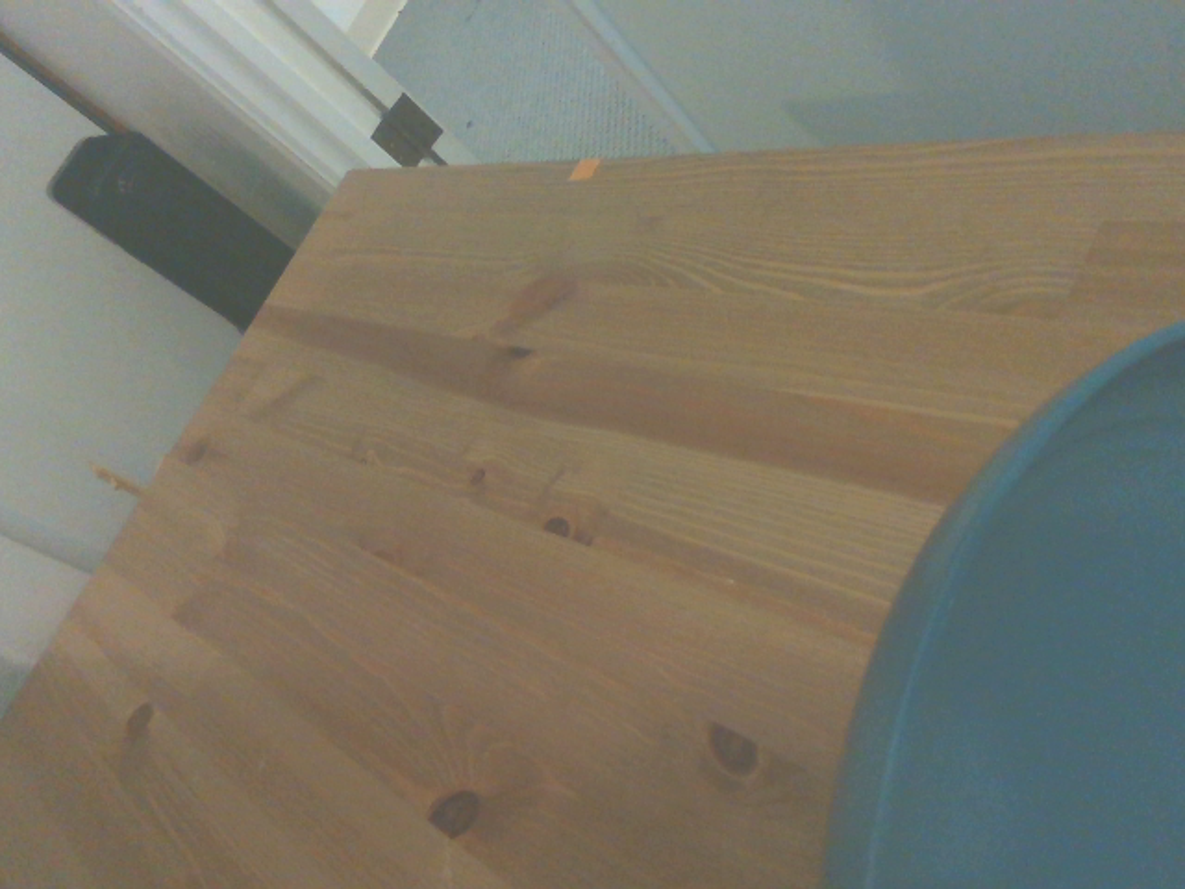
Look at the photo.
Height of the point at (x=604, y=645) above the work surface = 0.00 metres
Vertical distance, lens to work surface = 0.34 metres
